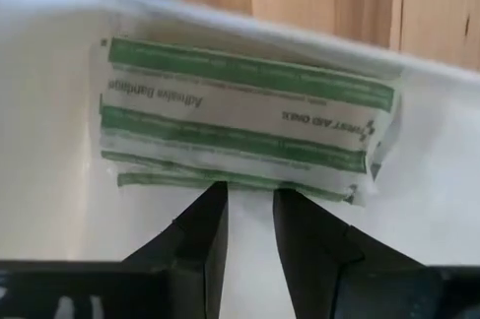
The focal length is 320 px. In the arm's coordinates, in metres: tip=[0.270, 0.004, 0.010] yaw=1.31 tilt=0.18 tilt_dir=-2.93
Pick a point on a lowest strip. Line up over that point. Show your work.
Lowest strip: at (235, 179)
Going straight down, the gripper lands at: (256, 192)
Gap right in the image ≈ -0.008 m
Gap up in the image ≈ 0.005 m
Image right, in the arm's axes = (cos(yaw), sin(yaw)) = (cos(1.31), sin(1.31)) = (0.258, 0.966)
Image up, in the arm's axes = (-sin(yaw), cos(yaw)) = (-0.966, 0.258)
Move = gap right × image right + gap up × image up = -0.008 × (0.258, 0.966) + 0.005 × (-0.966, 0.258) = (-0.007, -0.006) m
New position = tip + move = (0.270, 0.004) + (-0.007, -0.006) = (0.263, -0.002) m
Distance to move = √((-0.007)² + (-0.006)²) = 0.009 m
Lined up before the move (within 0.02 m)? 0.009 < 0.02, so yes
